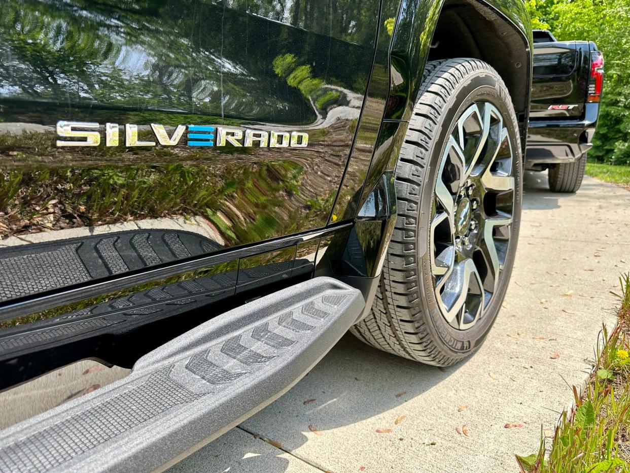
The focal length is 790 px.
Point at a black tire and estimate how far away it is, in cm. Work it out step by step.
Position in the image: (408, 244)
Opposite edges: (411, 358), (463, 58)
Apparent size = √((463 − 411)² + (358 − 58)²) = 304 px
True size ≈ 95.2 cm
Depth = focal length × true size ÷ apparent size = 790 × 95.2 ÷ 304 = 247.4 cm
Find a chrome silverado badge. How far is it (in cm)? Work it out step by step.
Position in the image: (174, 139)
Opposite edges: (57, 134), (308, 139)
Apparent size = √((308 − 57)² + (139 − 134)²) = 251 px
True size ≈ 58.0 cm
Depth = focal length × true size ÷ apparent size = 790 × 58.0 ÷ 251 = 182.5 cm
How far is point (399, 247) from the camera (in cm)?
239.1
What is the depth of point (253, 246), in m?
2.04
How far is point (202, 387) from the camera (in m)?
1.79
